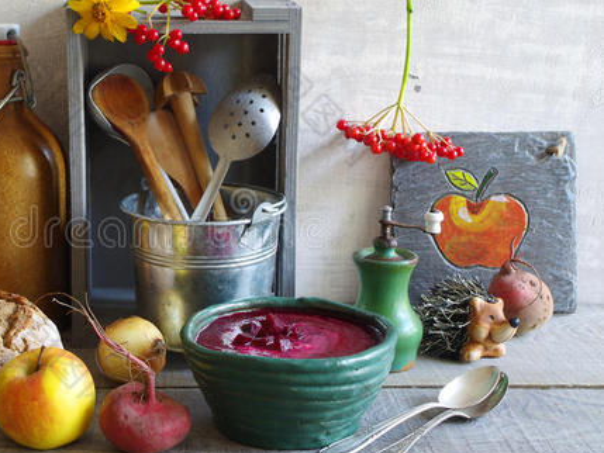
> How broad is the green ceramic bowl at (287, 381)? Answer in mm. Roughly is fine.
147 millimeters
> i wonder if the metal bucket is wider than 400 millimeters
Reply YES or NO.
NO
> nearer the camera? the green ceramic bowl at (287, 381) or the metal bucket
the green ceramic bowl
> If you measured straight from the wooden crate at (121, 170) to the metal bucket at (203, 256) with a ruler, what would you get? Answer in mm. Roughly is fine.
200 millimeters
